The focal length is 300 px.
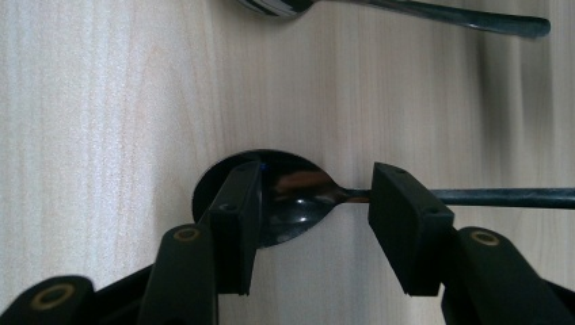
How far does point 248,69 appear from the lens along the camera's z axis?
0.112 meters

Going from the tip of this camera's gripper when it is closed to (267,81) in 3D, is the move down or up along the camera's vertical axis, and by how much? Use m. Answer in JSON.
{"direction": "up", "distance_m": 0.038}

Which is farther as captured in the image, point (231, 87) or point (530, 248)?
point (530, 248)

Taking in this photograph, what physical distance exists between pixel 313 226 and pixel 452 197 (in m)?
0.057

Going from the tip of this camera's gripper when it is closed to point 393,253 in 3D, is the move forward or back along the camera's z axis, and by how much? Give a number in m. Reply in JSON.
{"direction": "back", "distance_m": 0.031}

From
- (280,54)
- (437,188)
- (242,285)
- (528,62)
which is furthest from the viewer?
(528,62)

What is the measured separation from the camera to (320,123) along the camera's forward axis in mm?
121

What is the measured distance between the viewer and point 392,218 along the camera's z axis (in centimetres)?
8.2

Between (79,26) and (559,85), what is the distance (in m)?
0.234

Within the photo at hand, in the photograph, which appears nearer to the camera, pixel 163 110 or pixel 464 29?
pixel 163 110

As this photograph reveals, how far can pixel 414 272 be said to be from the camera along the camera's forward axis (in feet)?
0.232

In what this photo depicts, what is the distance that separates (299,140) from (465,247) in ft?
0.233

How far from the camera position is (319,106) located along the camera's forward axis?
0.396 feet

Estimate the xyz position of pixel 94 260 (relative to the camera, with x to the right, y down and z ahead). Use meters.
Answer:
(-0.063, 0.032, 0.096)

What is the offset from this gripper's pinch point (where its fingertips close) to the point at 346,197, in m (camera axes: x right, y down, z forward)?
(0.015, 0.008, 0.007)

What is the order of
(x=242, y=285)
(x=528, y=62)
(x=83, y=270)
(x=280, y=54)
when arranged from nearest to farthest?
(x=242, y=285) < (x=83, y=270) < (x=280, y=54) < (x=528, y=62)

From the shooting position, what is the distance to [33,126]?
0.090 m

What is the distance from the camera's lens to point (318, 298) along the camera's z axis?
0.122m

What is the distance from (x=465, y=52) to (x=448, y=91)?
0.076 ft

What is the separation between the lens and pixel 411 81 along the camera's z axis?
135 millimetres

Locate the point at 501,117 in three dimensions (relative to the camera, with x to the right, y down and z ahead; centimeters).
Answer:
(11.2, -2.4, 15.3)

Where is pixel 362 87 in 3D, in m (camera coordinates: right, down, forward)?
(0.033, -0.032, 0.127)

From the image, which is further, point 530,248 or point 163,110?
point 530,248

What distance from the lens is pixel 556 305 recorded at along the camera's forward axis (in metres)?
0.047

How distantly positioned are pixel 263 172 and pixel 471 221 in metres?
0.111

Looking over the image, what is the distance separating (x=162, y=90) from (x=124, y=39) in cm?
2.0

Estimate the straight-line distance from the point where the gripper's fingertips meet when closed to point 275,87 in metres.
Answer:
0.038
